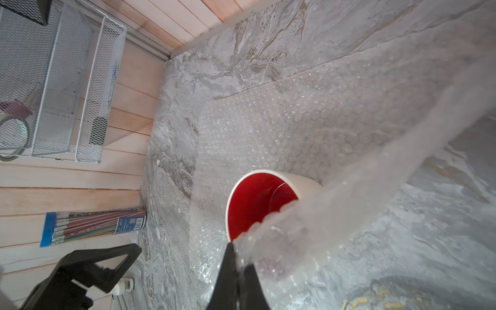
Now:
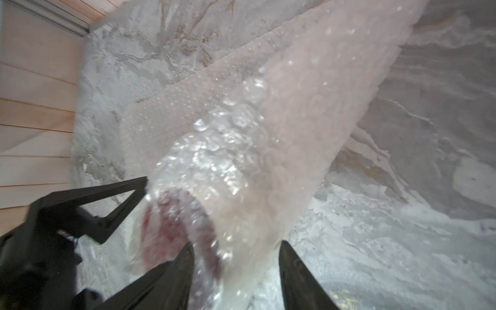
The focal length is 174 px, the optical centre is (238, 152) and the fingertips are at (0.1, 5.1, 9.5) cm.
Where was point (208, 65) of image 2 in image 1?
[276, 79]
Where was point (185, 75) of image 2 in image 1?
[254, 87]
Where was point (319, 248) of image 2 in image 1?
[385, 242]
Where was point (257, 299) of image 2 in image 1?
[315, 286]
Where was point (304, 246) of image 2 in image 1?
[368, 239]
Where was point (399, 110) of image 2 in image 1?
[478, 115]
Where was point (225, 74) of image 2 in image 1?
[291, 86]
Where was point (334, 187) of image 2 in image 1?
[402, 185]
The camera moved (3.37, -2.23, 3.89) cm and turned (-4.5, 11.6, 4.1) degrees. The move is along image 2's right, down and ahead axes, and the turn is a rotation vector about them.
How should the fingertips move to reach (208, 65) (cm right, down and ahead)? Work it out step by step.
In image 1: (276, 79)
Lens distortion: small
Without the rotation = (276, 79) rotated by (4.5, -11.6, -4.1) degrees = (235, 63)
Shift in x = 235 − 208 = 27 px
Pixels from centre = 235 − 238 = -3 px
Depth = (focal length × move right − pixels from centre × move ahead) ÷ shift = (174 × 3.37 − (-3) × 3.89) ÷ 27 = (586.38 − (-11.67)) ÷ 27 = 598.05 ÷ 27 = 22.1 cm
Right of the camera ≈ -3.8 cm
Down from the camera ≈ -10.3 cm
From the fingertips = (right, down, depth) − fingertips = (-3.8, -10.3, 22.1) − (0.1, 5.1, 9.5) = (-3.9, -15.4, 12.6) cm
Between the fingers? no
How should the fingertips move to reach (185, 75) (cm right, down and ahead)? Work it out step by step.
In image 1: (254, 87)
Lens distortion: small
Without the rotation = (254, 87) rotated by (4.5, -11.6, -4.1) degrees = (213, 71)
Shift in x = 213 − 185 = 28 px
Pixels from centre = 213 − 238 = -25 px
Depth = (focal length × move right − pixels from centre × move ahead) ÷ shift = (174 × 3.37 − (-25) × 3.89) ÷ 28 = (586.38 − (-97.25)) ÷ 28 = 683.63 ÷ 28 = 24.4 cm
Right of the camera ≈ -7.4 cm
Down from the camera ≈ -10.2 cm
From the fingertips = (right, down, depth) − fingertips = (-7.4, -10.2, 24.4) − (0.1, 5.1, 9.5) = (-7.5, -15.3, 14.9) cm
Between the fingers? no
